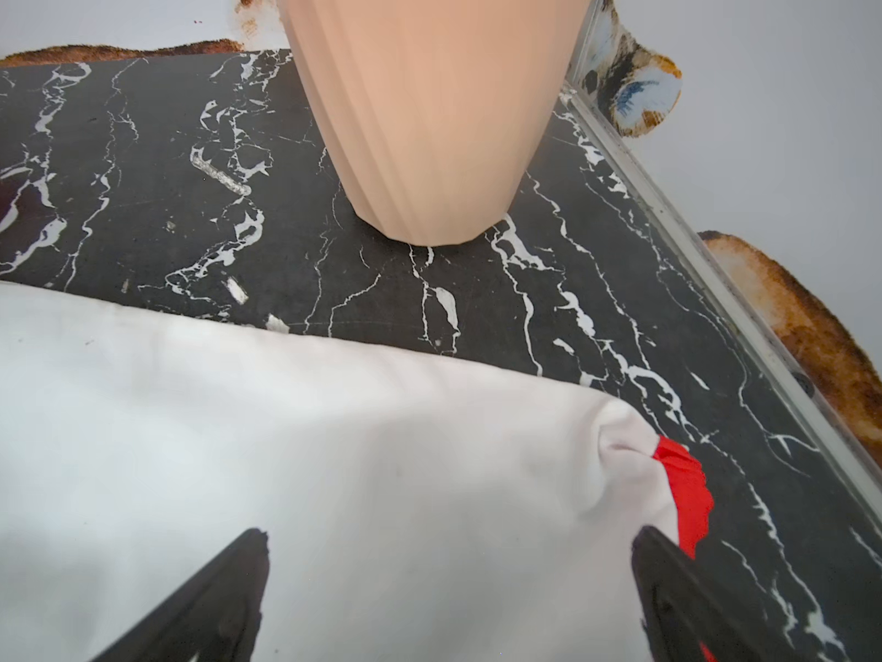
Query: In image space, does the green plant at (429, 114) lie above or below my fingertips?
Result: above
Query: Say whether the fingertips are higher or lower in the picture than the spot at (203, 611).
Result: higher
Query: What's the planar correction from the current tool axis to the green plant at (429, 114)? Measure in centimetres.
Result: 1.1 cm to the left, 9.5 cm up
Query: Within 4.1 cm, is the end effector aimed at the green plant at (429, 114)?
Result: no
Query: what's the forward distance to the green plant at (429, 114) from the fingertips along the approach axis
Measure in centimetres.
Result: approx. 9.9 cm
